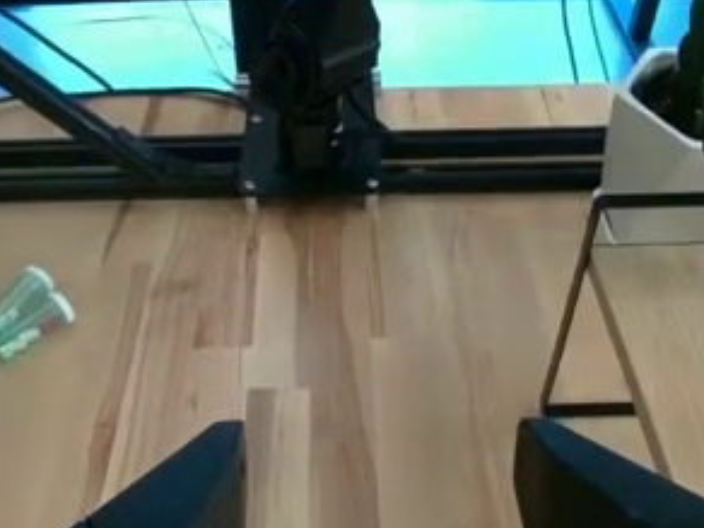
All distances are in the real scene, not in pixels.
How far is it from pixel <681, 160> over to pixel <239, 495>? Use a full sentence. distance from pixel <681, 160> to pixel <239, 495> is roughly 20.3 inches
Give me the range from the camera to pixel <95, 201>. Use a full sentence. As far as I can tell, pixel <95, 201> is 27.6 inches from the camera.
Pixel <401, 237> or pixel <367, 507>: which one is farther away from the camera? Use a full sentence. Out of pixel <401, 237> and pixel <367, 507>, the one further from the camera is pixel <401, 237>.
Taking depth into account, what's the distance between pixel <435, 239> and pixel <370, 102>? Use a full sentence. The distance of pixel <435, 239> from pixel <370, 102> is about 6.6 inches.
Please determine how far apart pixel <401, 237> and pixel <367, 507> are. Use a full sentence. As the crow flies, pixel <401, 237> to pixel <367, 507> is 10.2 inches.
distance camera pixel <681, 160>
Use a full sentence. The depth of pixel <681, 160> is 21.3 inches.
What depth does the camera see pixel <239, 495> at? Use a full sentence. The estimated depth of pixel <239, 495> from the camera is 3.7 inches.
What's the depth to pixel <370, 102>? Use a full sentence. In this image, the depth of pixel <370, 102> is roughly 29.5 inches.
